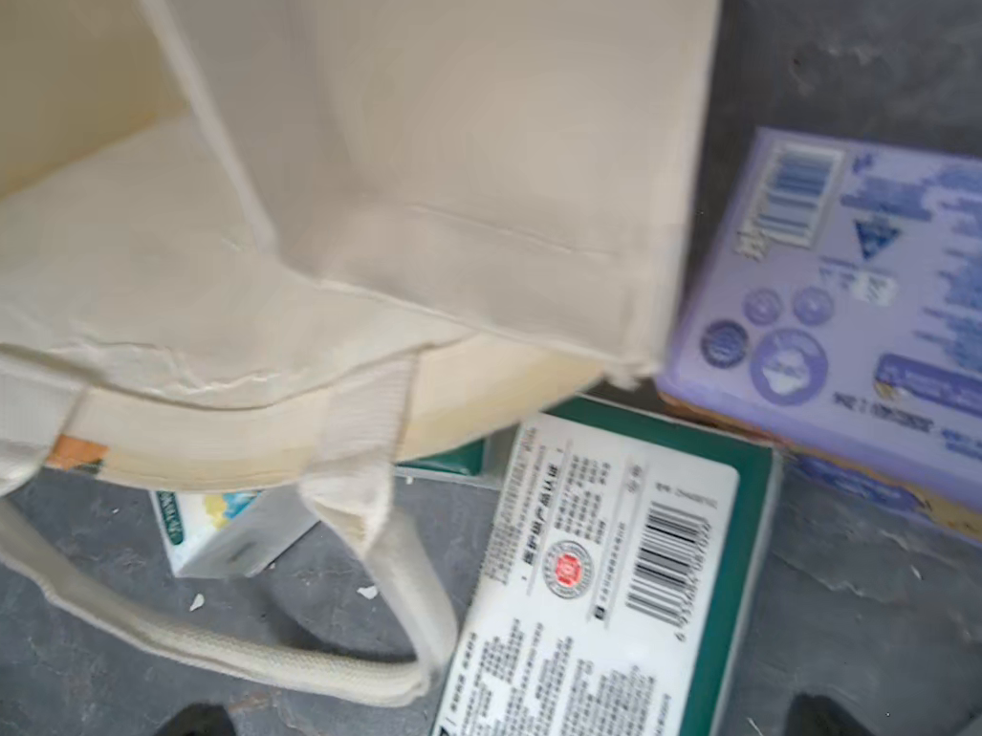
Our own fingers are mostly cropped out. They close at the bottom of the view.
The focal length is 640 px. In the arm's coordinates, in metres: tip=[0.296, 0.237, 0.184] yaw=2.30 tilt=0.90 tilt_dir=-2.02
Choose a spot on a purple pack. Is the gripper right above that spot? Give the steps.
Purple pack: pixel (976, 327)
Going straight down, the gripper lands at: (679, 674)
Error right in the picture ≈ 0.091 m
Error up in the picture ≈ 0.087 m
Picture right, in the arm's axes = (cos(yaw), sin(yaw)) = (cos(2.30), sin(2.30)) = (-0.666, 0.746)
Picture up, in the arm's axes = (-sin(yaw), cos(yaw)) = (-0.746, -0.666)
Move = error right · picture right + error up · picture up = 0.091 · (-0.666, 0.746) + 0.087 · (-0.746, -0.666) = (-0.126, 0.010) m
Goal = tip + move = (0.296, 0.237) + (-0.126, 0.010) = (0.170, 0.247) m
Distance to move = √((-0.126)² + 0.010²) = 0.126 m
Lined up (within 0.02 m)? 0.126 ≥ 0.02, so no
